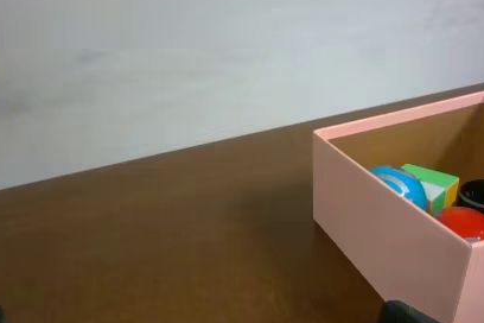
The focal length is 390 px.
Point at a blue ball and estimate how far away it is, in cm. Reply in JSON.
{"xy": [400, 179], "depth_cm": 30.7}
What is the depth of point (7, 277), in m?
0.413
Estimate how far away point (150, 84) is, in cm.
58.6
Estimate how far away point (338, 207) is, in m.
0.349
